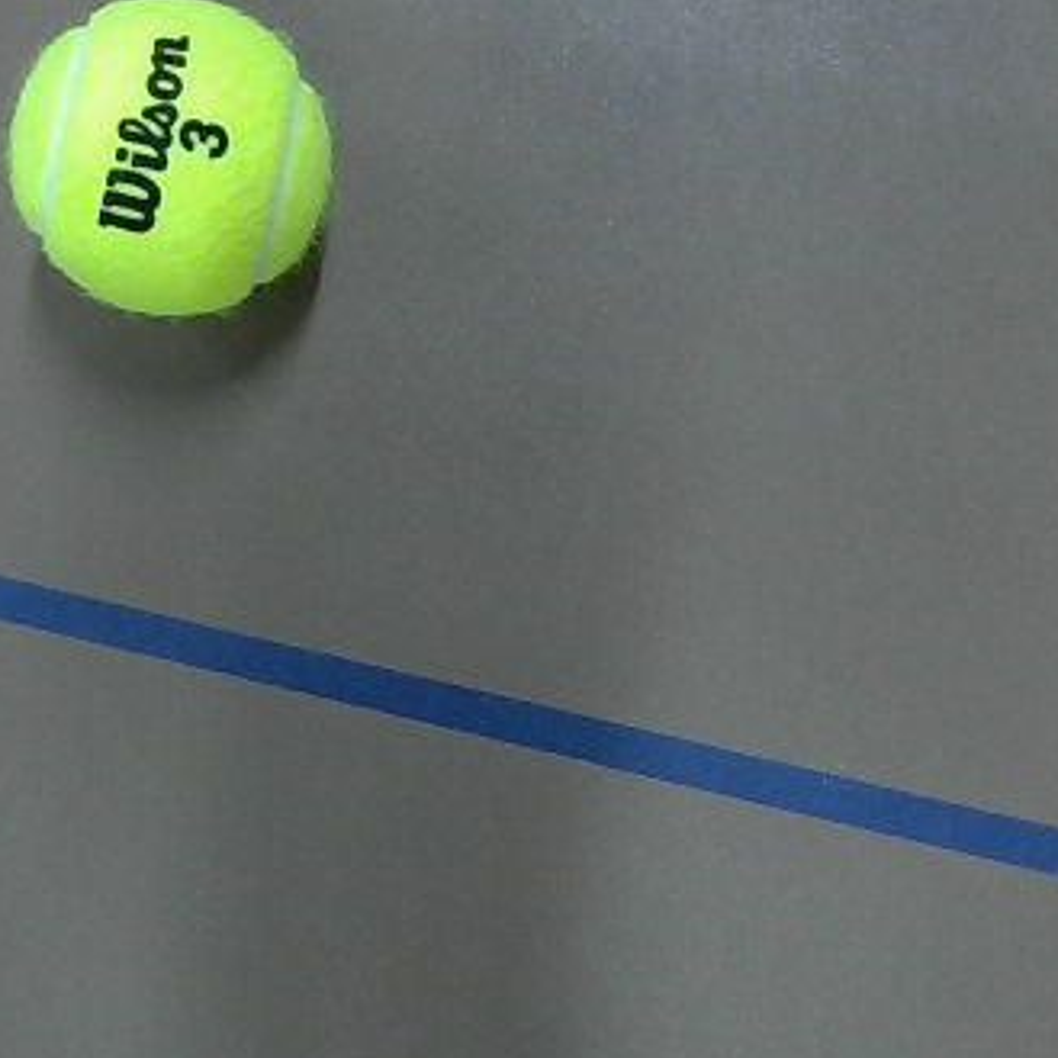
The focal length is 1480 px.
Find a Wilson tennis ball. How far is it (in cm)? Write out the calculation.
Position in the image: (165, 146)
Opposite edges: (81, 25), (260, 284)
Apparent size = √((260 - 81)² + (284 - 25)²) = 315 px
Physical size ≈ 6.5 cm
Distance from the camera = focal length · physical size / apparent size = 1480 · 6.5 / 315 = 30.5 cm
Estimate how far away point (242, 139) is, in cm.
30.0
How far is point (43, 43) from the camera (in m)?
0.367
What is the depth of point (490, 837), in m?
0.339
